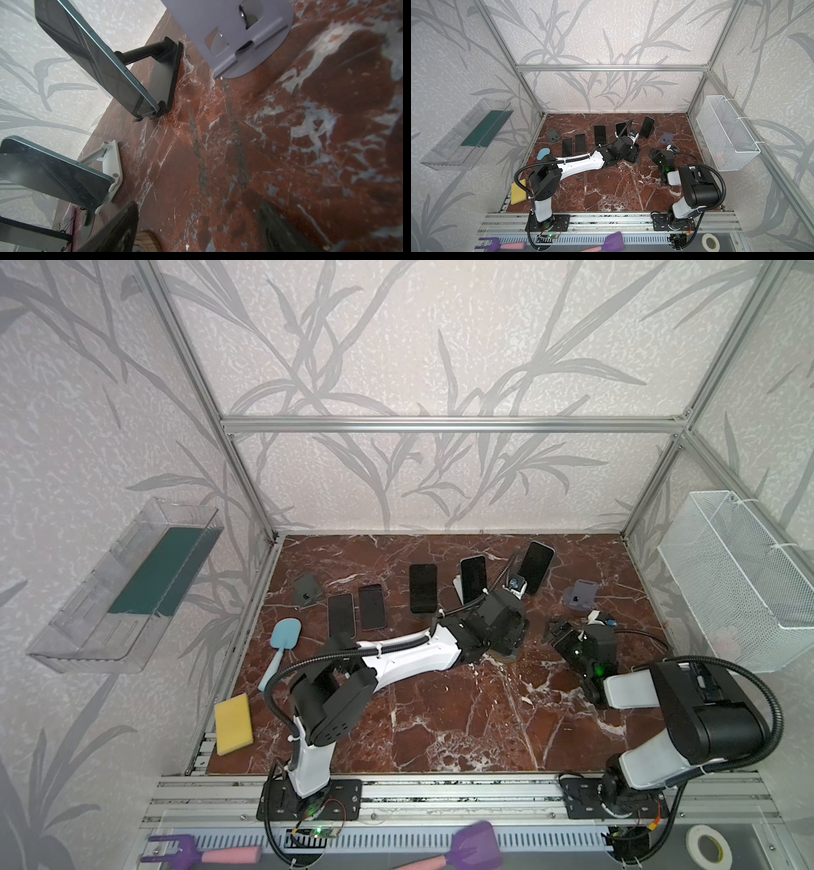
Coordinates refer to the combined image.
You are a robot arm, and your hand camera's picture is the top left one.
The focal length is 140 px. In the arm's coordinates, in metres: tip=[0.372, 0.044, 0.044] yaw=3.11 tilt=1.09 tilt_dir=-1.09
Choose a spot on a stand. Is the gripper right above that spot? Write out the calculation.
Stand: pixel (146, 240)
Going straight down, the gripper lands at: (223, 205)
Error right in the picture: about -0.101 m
Error up in the picture: about -0.036 m
Picture right, in the arm's axes = (cos(yaw), sin(yaw)) = (cos(3.11), sin(3.11)) = (-1.000, 0.032)
Picture up, in the arm's axes = (-sin(yaw), cos(yaw)) = (-0.032, -1.000)
Move = error right * picture right + error up * picture up = -0.101 * (-1.000, 0.032) + (-0.036) * (-0.032, -1.000) = (0.102, 0.033) m
Goal = tip + move = (0.372, 0.044) + (0.102, 0.033) = (0.474, 0.077) m
Distance to move = sqrt(0.102^2 + 0.033^2) = 0.107 m
Lined up (within 0.02 m)? 0.107 >= 0.02, so no
